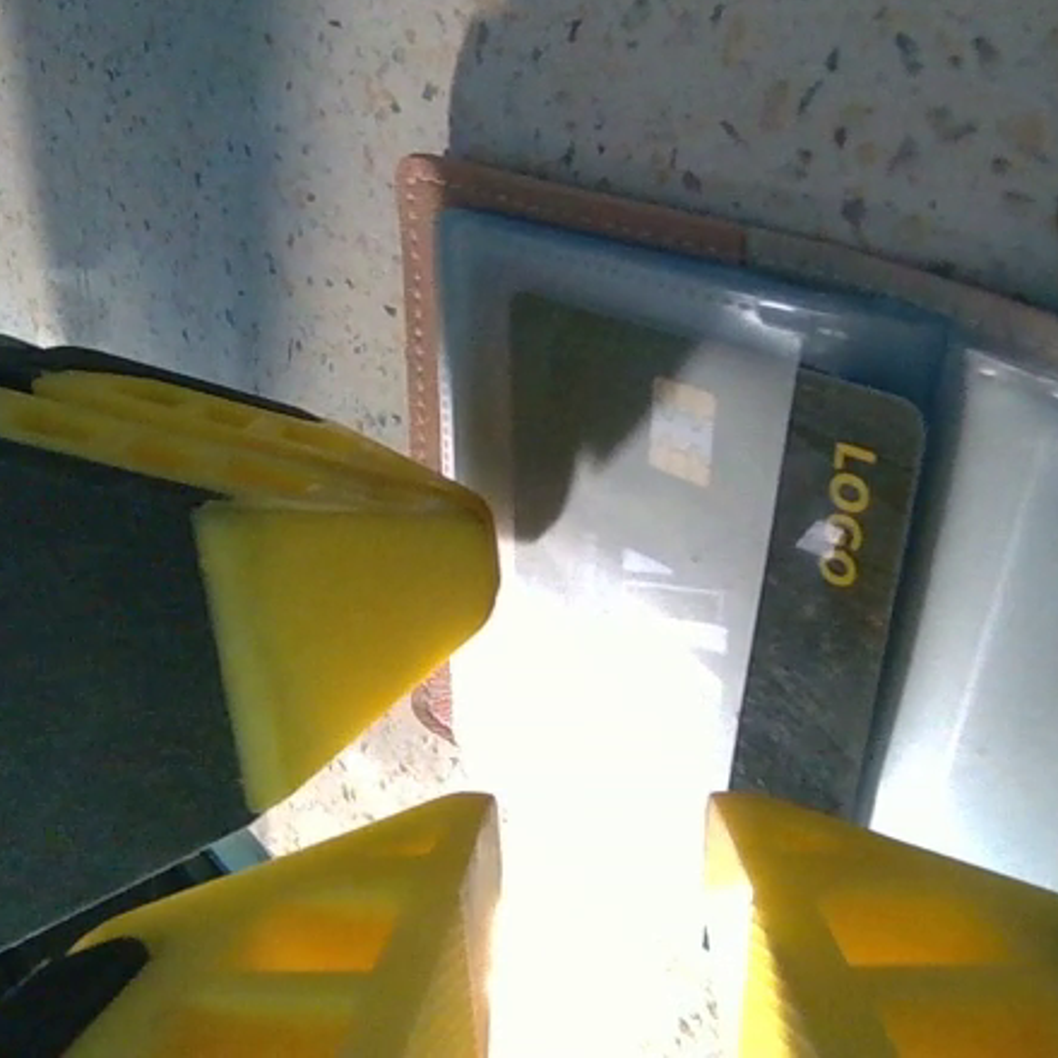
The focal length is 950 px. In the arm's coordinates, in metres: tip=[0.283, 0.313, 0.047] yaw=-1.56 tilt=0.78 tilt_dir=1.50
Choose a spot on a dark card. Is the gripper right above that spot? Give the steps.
Dark card: pixel (825, 626)
Going straight down, the gripper lands at: (785, 701)
Offset right in the picture ≈ 0.004 m
Offset up in the picture ≈ 0.013 m
Picture right, in the arm's axes = (cos(yaw), sin(yaw)) = (cos(-1.56), sin(-1.56)) = (0.011, -1.000)
Picture up, in the arm's axes = (-sin(yaw), cos(yaw)) = (1.000, 0.011)
Move = offset right × picture right + offset up × picture up = 0.004 × (0.011, -1.000) + 0.013 × (1.000, 0.011) = (0.013, -0.004) m
Target = tip + move = (0.283, 0.313) + (0.013, -0.004) = (0.296, 0.309) m
Distance to move = √(0.013² + (-0.004)²) = 0.014 m
Lined up (within 0.02 m)? 0.014 < 0.02, so yes
